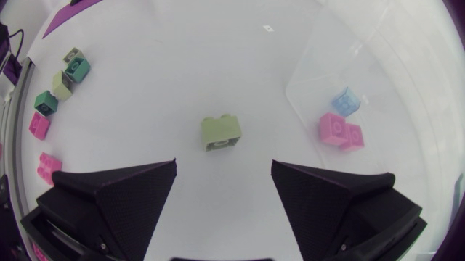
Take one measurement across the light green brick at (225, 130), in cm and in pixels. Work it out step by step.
True size ≈ 3.2 cm
Edge pixels: (201, 135), (239, 128)
Apparent size = √((239 − 201)² + (135 − 128)²) = 39 px
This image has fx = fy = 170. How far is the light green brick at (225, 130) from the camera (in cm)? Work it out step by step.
Depth = focal length × true size ÷ apparent size = 170 × 3.2 ÷ 39 = 13.9 cm
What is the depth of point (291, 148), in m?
0.170
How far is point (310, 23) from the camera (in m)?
0.311
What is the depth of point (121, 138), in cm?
14.7
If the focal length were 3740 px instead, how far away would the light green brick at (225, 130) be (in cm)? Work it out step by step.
Depth = focal length × true size ÷ apparent size = 3740 × 3.2 ÷ 39 = 306.9 cm
